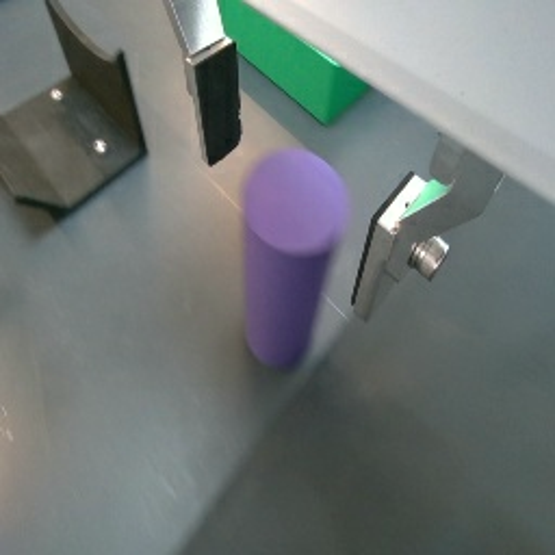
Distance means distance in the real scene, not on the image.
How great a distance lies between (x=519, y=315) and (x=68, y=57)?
39.0cm

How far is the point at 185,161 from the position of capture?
30.5 centimetres

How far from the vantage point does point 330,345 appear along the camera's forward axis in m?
0.23

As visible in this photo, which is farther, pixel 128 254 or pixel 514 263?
pixel 128 254

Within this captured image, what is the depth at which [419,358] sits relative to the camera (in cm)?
17.2

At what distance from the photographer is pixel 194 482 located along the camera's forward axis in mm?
198

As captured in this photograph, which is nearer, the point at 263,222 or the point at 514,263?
the point at 263,222

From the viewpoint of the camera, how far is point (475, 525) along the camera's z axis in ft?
0.36

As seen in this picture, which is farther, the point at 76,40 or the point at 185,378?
the point at 76,40

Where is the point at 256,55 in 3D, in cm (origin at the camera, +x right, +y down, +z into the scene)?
(-1.5, -17.8, 35.9)

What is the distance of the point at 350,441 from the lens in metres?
0.16

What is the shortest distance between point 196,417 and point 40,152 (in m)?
0.23

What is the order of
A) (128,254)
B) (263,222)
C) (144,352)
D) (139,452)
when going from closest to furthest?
(263,222) → (139,452) → (144,352) → (128,254)

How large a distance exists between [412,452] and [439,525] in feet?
0.09

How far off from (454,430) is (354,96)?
283 millimetres

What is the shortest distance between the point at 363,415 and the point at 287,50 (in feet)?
0.88

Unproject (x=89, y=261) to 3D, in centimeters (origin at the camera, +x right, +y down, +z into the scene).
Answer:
(-13.9, -0.9, 25.7)

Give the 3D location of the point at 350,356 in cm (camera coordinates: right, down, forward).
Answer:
(4.8, 3.6, 20.6)

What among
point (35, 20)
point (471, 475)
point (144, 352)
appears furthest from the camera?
point (35, 20)

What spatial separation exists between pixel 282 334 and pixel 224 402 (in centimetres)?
5.7

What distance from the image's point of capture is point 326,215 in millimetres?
155

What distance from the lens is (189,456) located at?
0.20 metres

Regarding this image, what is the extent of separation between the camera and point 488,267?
0.622 ft
